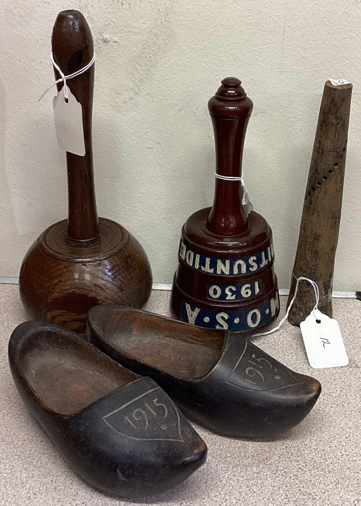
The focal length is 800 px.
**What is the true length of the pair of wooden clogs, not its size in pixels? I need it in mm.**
216 millimetres

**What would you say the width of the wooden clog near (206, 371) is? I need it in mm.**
67 millimetres

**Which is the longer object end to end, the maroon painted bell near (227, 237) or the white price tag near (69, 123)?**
the maroon painted bell

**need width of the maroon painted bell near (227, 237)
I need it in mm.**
76 millimetres

